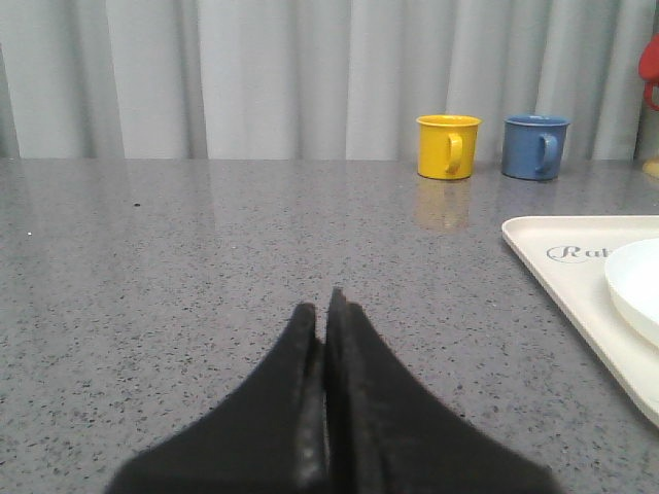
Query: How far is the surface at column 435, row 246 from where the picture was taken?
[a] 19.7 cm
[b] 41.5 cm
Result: b
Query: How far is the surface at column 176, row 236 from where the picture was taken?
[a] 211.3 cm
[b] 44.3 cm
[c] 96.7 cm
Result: b
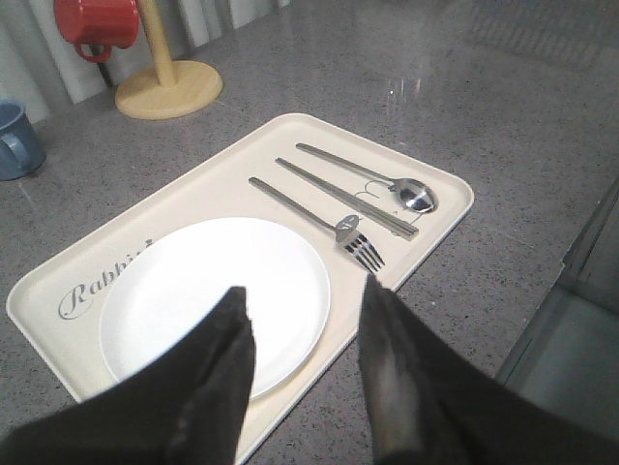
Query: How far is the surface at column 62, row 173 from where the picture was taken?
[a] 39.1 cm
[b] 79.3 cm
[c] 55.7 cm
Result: c
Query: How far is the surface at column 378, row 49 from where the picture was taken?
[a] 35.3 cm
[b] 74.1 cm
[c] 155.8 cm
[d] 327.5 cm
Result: b
